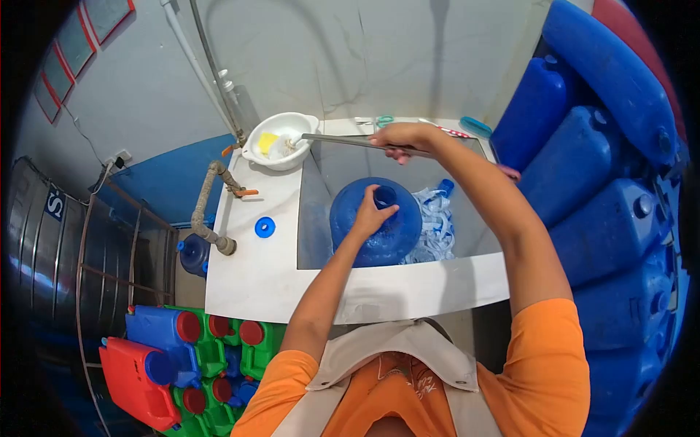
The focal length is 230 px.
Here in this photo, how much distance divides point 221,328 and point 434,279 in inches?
34.76

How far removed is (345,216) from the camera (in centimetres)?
58.2

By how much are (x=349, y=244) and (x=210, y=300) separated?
397mm

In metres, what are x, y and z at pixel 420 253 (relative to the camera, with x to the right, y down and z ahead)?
(0.265, 0.145, 0.883)

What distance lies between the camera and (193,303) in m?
1.29

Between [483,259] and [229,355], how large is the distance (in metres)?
1.22

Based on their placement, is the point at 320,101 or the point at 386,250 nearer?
the point at 386,250

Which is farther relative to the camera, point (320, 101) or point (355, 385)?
point (320, 101)

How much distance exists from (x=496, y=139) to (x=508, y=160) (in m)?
0.11

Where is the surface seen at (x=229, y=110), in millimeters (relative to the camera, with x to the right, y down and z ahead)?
(-340, -292, 488)

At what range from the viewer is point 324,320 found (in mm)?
347

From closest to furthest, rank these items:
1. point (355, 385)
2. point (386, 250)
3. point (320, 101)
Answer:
point (355, 385), point (386, 250), point (320, 101)

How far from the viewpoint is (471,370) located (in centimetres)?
20.2

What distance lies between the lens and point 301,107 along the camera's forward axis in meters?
0.64

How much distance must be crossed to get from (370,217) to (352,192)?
0.15 meters

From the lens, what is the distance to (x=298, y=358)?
24.3 centimetres

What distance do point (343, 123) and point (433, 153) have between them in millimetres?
454

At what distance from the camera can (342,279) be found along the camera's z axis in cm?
41.7

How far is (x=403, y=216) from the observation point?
58.4 cm

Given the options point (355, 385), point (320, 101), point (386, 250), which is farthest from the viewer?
point (320, 101)

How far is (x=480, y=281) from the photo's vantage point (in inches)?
18.92

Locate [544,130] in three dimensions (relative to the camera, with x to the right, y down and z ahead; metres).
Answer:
(0.488, -0.226, 0.393)
